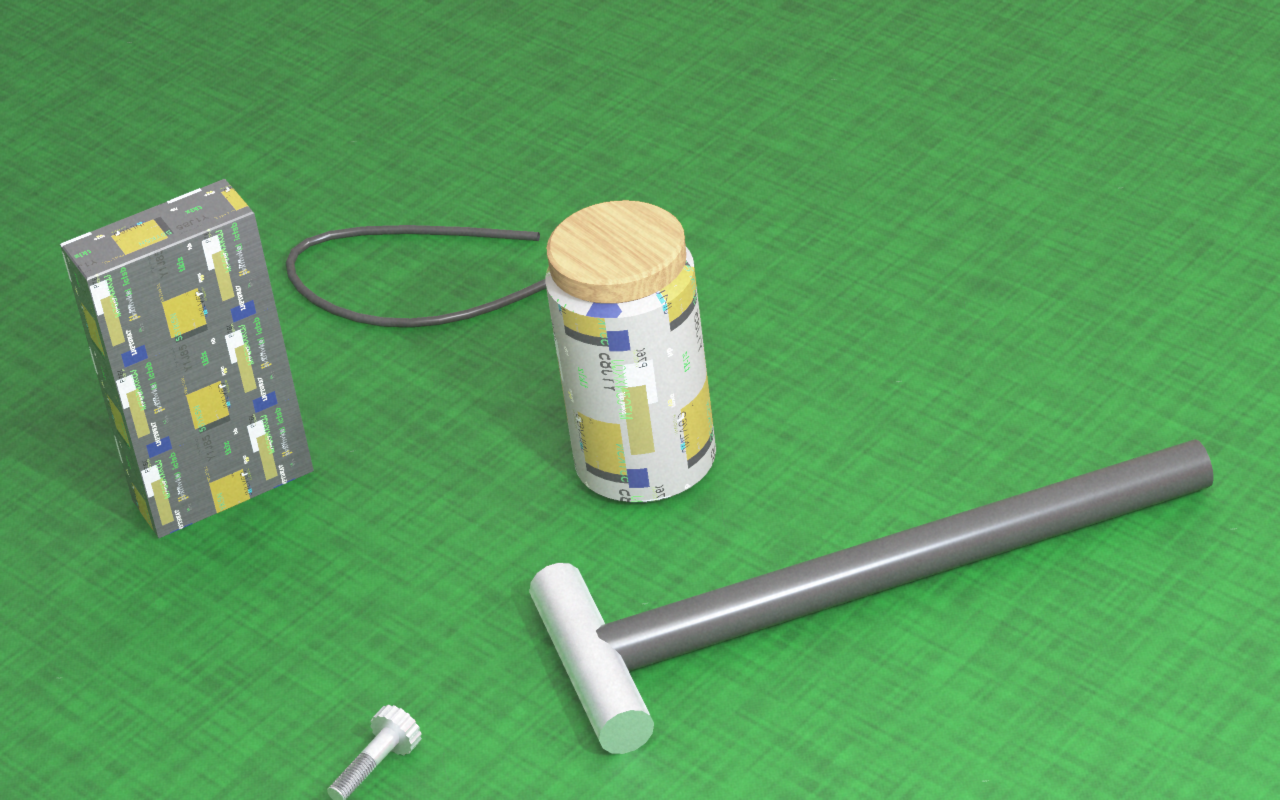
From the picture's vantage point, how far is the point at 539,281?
1.71 meters

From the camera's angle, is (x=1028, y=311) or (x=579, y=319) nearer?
(x=579, y=319)

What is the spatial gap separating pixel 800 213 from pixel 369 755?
0.47m

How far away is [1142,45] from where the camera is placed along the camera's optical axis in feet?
6.01

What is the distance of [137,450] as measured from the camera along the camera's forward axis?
1.54 m

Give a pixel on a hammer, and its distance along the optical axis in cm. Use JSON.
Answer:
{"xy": [829, 581], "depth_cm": 147.1}

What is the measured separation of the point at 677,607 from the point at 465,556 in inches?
5.34

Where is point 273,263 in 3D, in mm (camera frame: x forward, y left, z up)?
(1756, 210, 78)

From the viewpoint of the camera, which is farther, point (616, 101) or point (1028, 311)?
point (616, 101)

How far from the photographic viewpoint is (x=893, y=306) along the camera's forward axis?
166.4cm

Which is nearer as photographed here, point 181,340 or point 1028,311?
point 181,340

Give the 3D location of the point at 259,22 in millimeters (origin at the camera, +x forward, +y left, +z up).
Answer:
(1960, 243, 241)

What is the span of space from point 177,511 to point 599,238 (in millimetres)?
269

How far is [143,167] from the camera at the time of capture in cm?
184.6

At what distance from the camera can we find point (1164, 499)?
151.0 cm

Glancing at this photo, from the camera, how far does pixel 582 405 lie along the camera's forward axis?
1.53m

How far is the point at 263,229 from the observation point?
70.21 inches
